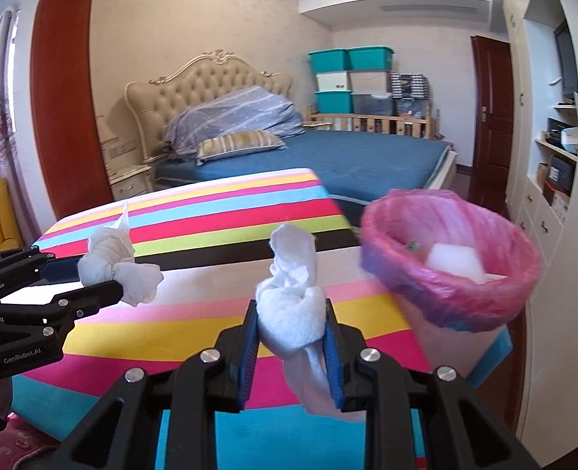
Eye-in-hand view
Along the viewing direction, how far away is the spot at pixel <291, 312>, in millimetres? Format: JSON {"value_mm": 100}
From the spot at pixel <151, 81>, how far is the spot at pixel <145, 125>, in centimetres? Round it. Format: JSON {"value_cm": 43}
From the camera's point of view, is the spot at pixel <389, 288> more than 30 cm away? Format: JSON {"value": false}
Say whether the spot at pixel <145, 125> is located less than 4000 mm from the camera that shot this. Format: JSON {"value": true}
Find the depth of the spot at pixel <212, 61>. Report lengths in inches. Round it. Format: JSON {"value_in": 79}
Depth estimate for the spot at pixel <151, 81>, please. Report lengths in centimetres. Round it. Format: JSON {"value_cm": 167}
